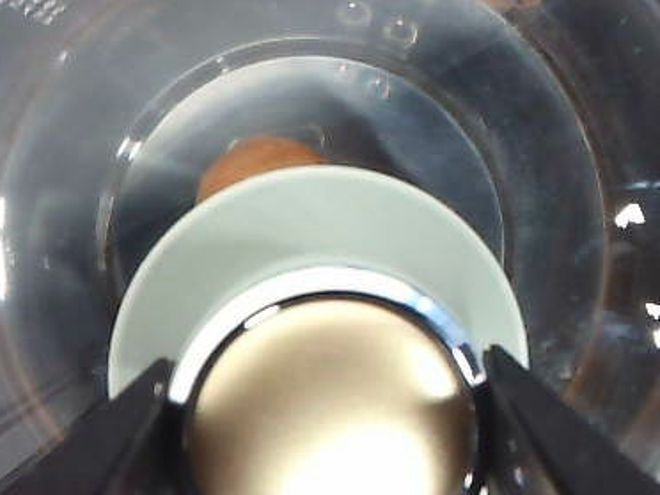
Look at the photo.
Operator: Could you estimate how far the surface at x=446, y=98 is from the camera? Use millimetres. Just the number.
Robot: 254
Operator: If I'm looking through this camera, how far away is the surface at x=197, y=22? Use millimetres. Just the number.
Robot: 228
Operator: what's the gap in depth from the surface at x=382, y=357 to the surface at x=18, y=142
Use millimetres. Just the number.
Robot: 107
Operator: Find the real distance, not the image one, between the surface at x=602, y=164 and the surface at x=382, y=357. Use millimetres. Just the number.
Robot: 156
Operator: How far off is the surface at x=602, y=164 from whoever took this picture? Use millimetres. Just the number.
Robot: 239
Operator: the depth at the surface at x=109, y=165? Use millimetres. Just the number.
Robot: 250
